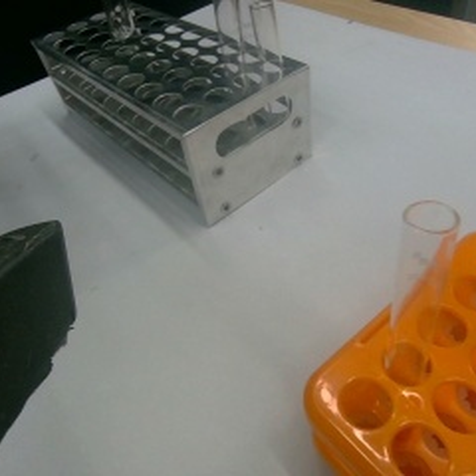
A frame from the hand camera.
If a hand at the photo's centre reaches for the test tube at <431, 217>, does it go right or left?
right
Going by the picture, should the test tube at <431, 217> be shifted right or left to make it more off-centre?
right
